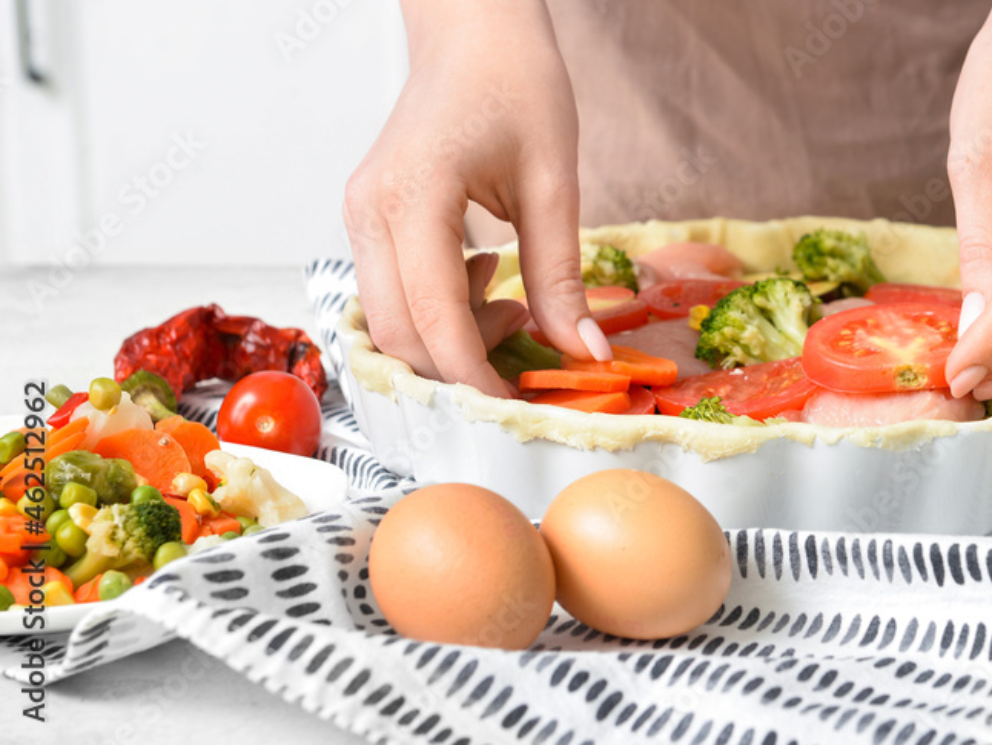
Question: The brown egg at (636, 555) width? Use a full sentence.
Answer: To grasp the brown egg at (636, 555), the gripper must open about 44 mm.

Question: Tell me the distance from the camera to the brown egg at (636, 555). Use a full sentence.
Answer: The brown egg at (636, 555) appears at a camera distance of 636 mm.

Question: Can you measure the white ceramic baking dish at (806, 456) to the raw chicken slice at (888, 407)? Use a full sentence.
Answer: The raw chicken slice at (888, 407) lies at a distance from the white ceramic baking dish at (806, 456) of about 44 mm.

